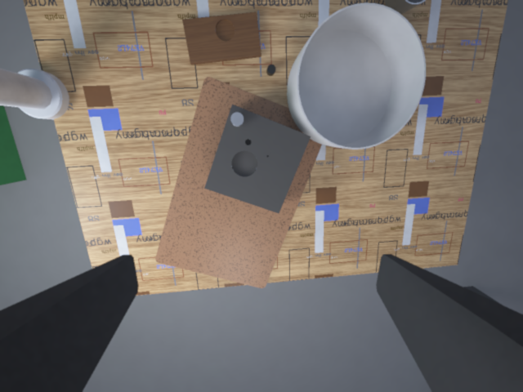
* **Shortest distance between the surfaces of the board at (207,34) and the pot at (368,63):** 6.7 cm
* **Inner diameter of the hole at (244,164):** 5.1 cm
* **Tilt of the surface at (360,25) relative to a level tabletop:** 89°
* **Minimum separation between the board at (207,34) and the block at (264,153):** 9.4 cm
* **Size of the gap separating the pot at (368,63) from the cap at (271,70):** 3.1 cm
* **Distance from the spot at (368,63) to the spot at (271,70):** 21.1 cm
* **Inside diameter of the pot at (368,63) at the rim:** 23.6 cm
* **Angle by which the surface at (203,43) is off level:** 0°
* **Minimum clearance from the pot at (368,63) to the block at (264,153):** 0.7 cm
